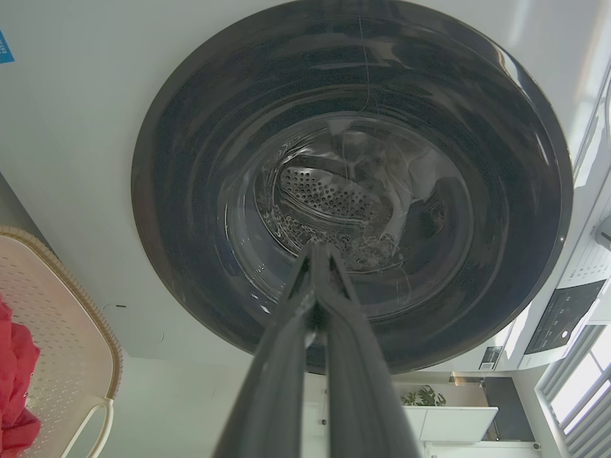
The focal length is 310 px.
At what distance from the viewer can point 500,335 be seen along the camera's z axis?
43.8 cm

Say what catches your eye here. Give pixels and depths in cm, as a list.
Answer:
- basket (58, 317): 40.3 cm

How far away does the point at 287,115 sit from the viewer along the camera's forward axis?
326mm

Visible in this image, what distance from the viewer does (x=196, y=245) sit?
40.3 cm

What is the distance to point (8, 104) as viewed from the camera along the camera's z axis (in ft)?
1.208

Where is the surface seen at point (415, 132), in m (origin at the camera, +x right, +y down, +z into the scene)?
(0.109, -0.095, 0.310)

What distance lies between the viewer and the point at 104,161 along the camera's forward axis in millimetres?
388

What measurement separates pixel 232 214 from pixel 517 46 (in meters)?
0.339

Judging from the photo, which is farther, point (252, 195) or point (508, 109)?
point (252, 195)

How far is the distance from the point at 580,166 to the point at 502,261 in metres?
0.128

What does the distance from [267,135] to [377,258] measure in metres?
0.230

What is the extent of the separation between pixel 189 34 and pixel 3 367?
42.9cm

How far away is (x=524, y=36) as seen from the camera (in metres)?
0.262

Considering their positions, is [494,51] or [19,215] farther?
[19,215]

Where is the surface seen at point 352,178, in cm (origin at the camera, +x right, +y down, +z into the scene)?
(6.0, -6.4, 40.1)

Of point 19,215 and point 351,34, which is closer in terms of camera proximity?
point 351,34

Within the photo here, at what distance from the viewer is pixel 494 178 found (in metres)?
0.310

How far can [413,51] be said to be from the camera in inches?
10.29
